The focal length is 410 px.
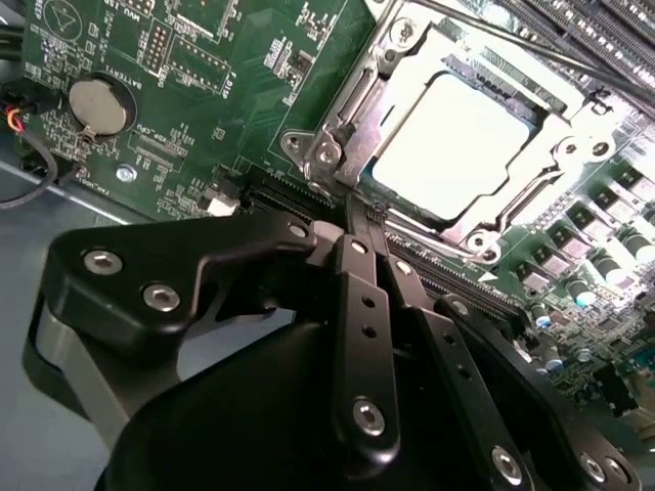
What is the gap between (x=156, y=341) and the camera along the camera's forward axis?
0.217ft

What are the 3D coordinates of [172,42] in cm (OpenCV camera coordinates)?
(-5.1, -6.7, 13.3)

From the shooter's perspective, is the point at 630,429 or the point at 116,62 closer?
the point at 116,62

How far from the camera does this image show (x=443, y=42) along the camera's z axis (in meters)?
0.12

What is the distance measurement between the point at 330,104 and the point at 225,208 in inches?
2.06

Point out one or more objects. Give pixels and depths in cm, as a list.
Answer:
- thin metal locking lever [530,45]: 12.4 cm
- cpu cover [353,108]: 13.5 cm
- coin battery [100,106]: 14.1 cm

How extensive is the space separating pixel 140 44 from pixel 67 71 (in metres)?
0.03

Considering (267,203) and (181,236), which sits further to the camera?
(267,203)

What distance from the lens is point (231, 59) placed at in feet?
0.44

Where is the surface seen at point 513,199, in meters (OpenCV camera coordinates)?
(0.070, -0.016, 0.151)

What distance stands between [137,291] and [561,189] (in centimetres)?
14.9

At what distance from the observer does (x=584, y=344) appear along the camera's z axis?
19.8cm

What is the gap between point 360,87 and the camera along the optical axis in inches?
5.16

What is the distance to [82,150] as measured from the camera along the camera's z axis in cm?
15.8

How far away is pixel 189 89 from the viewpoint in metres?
0.14

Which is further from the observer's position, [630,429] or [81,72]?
[630,429]

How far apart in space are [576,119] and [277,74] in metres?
0.10

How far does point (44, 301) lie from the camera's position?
0.07m
